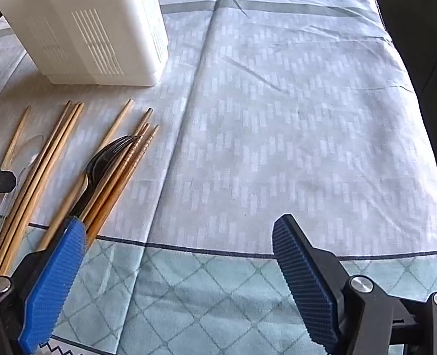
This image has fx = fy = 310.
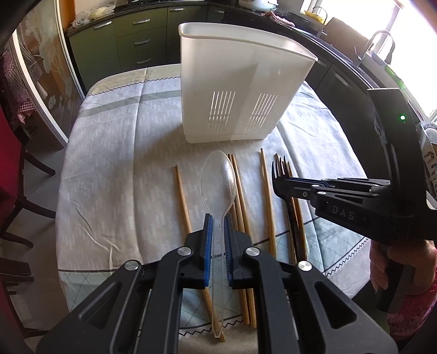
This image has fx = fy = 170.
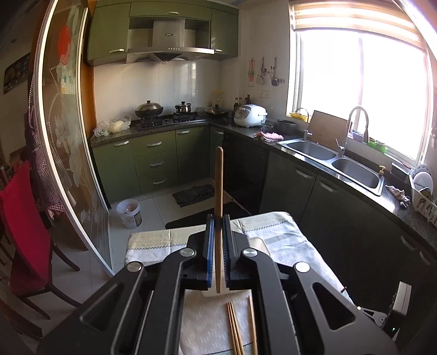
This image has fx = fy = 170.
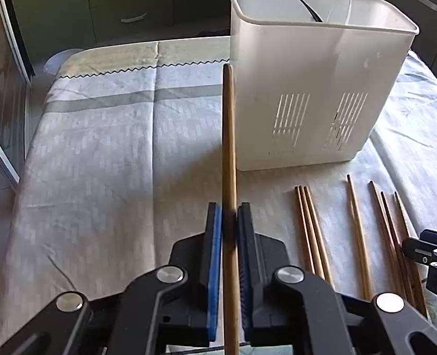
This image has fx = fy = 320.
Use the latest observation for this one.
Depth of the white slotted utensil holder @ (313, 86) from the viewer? 22.3 centimetres
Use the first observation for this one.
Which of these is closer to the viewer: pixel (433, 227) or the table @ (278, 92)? pixel (433, 227)
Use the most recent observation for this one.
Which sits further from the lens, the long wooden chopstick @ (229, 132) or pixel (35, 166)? pixel (35, 166)
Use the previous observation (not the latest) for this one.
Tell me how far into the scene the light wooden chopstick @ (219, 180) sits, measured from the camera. 13.8 centimetres
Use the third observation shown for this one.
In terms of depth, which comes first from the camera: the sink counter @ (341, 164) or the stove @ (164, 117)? the sink counter
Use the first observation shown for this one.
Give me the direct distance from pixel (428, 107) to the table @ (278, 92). 77.1 centimetres
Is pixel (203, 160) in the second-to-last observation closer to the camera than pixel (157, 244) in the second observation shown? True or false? false
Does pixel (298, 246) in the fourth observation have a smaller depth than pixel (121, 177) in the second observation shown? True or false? false
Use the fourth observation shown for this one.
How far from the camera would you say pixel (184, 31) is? 176.6 centimetres
